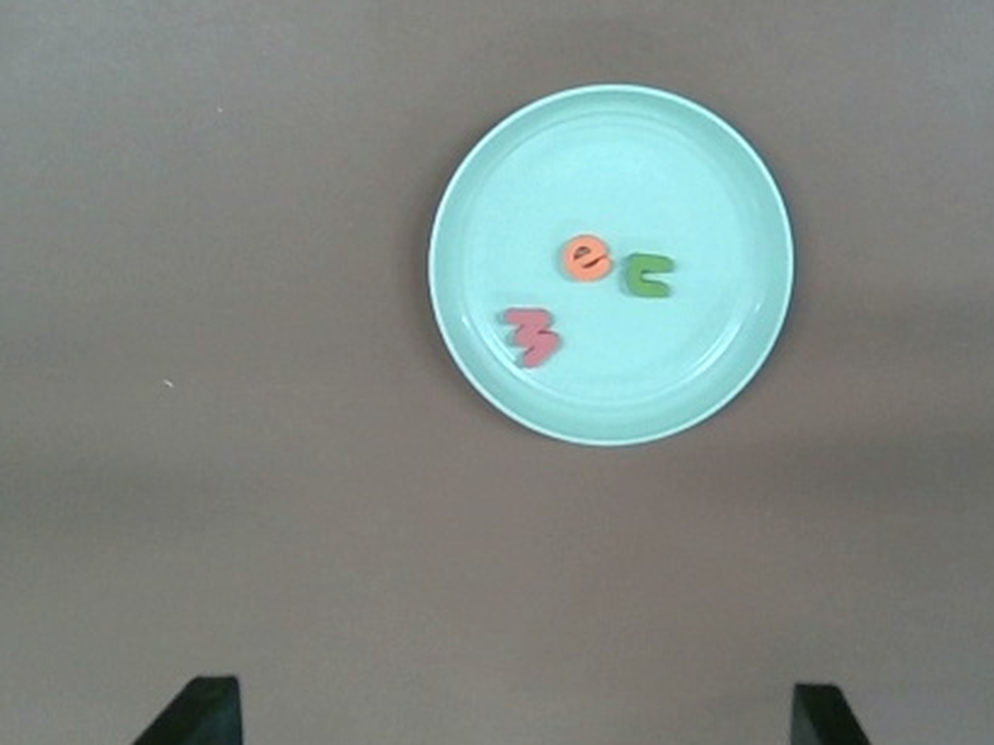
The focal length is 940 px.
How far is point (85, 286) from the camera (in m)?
0.53
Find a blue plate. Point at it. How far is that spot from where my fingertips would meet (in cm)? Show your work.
Where the fingertips would meet: pixel (524, 705), depth ≈ 16.4 cm
Blue plate: pixel (637, 168), depth ≈ 51.6 cm
Forward = object depth - fingertip depth = 51.6 - 16.4 = 35.2 cm
Right of the fingertips ≈ 3.9 cm
Down from the fingertips ≈ -16.8 cm
Straight-line distance = √(forward² + right² + down²) = √(35.2² + 3.9² + (-16.8)²) = 39.2 cm
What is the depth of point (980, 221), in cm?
53.5
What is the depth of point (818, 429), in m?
0.56
